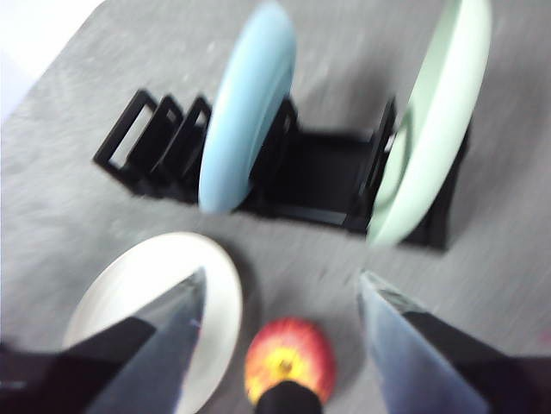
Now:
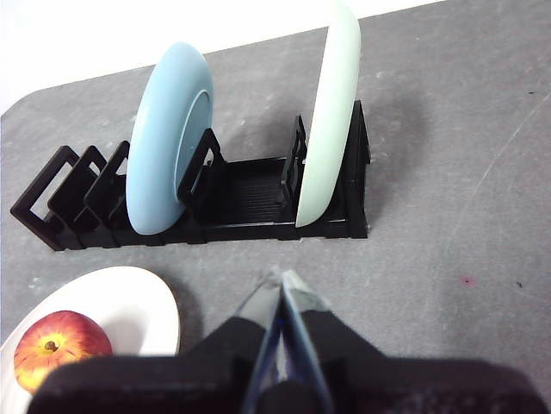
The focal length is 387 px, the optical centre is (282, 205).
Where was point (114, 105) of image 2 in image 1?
[192, 27]
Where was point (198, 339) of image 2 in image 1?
[258, 323]
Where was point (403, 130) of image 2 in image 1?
[517, 119]
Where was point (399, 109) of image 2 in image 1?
[518, 87]
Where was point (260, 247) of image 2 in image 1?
[327, 239]
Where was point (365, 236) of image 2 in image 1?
[443, 254]
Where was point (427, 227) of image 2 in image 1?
[518, 258]
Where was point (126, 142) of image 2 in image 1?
[201, 98]
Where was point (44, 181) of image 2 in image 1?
[122, 130]
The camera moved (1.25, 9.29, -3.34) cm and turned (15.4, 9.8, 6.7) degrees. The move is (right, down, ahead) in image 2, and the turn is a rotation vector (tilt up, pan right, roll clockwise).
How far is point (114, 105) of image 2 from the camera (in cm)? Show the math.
Same point in image 1: (192, 27)
Lens distortion: small
With the camera's turn undone = (192, 27) rotated by (-15.4, -9.8, -6.7) degrees = (115, 150)
Shift in y = 150 - 105 = 45 px
Pixels from centre = 150 - 205 = -55 px
Depth = (focal length * move down - pixels from centre * move ahead) / shift = (387 * 9.29 - (-55) * (-3.34)) / 45 = (3595.23 - 183.7) / 45 = 3411.53 / 45 = 75.8 cm
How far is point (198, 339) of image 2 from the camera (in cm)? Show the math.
Same point in image 1: (258, 323)
Lens distortion: small
With the camera's turn undone = (258, 323) rotated by (-15.4, -9.8, -6.7) degrees = (205, 462)
Shift in y = 462 - 339 = 123 px
Pixels from centre = 462 - 205 = 257 px
Depth = (focal length * move down - pixels from centre * move ahead) / shift = (387 * 9.29 - 257 * (-3.34)) / 123 = (3595.23 - (-858.38)) / 123 = 4453.61 / 123 = 36.2 cm
